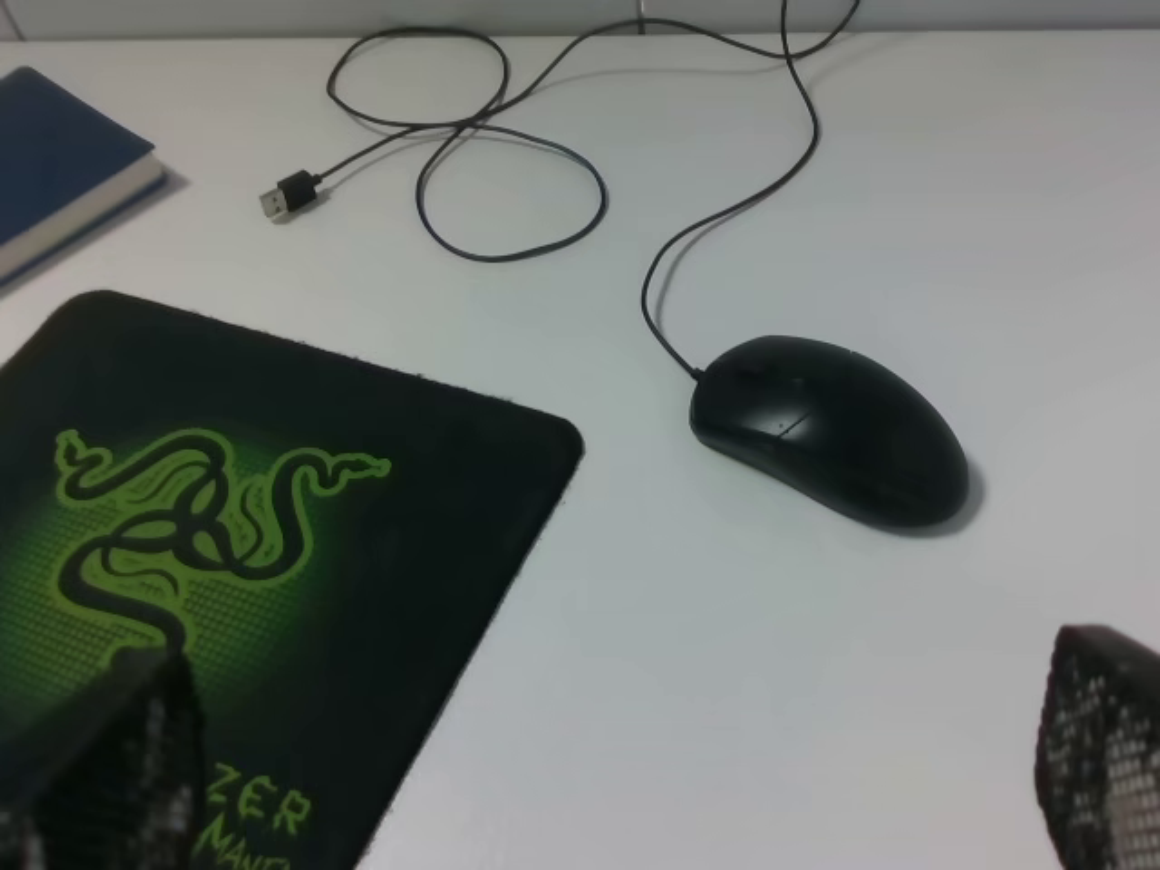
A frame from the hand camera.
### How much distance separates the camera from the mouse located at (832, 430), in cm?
About 41.4 centimeters from the camera.

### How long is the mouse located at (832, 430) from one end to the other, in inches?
Looks like 4.4 inches.

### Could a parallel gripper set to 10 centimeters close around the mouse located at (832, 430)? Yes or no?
Yes

